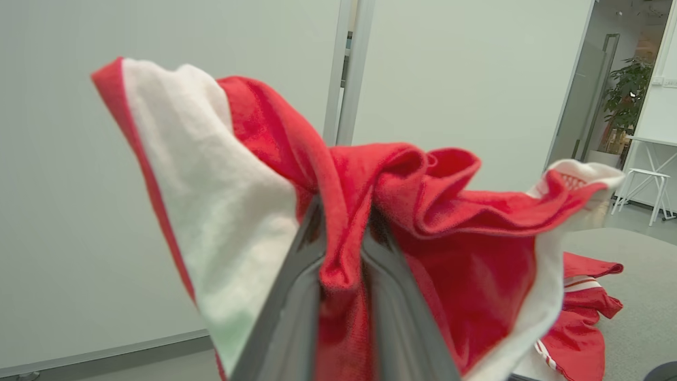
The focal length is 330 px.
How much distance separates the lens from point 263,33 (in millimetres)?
692

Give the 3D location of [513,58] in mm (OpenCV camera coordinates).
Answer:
(563, -423, 1083)

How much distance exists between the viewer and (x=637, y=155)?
11.123 ft

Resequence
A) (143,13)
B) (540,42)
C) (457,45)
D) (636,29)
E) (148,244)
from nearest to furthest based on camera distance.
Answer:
(143,13), (148,244), (457,45), (540,42), (636,29)

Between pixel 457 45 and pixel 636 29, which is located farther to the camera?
pixel 636 29

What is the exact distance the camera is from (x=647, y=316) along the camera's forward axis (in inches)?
21.56

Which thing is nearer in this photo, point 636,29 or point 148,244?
point 148,244

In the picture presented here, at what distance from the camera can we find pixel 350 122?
850 mm

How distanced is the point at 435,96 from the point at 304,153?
0.93 meters

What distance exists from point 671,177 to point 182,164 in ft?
14.91

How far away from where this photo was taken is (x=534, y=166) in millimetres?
1311

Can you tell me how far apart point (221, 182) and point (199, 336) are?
836 mm

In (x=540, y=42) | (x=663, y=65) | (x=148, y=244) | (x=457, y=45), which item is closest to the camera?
(x=148, y=244)

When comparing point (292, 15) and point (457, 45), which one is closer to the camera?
point (292, 15)

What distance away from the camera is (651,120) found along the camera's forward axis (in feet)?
10.56

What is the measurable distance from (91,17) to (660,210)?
4.62m

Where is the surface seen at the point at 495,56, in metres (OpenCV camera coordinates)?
(0.485, -0.414, 1.041)

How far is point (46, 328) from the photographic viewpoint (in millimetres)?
621

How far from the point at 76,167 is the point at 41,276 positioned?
0.23 m

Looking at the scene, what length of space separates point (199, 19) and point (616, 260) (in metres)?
1.07

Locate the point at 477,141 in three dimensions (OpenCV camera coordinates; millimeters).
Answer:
(456, -161, 1102)

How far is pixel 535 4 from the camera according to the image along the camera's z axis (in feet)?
3.50

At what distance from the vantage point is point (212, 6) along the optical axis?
63.2cm
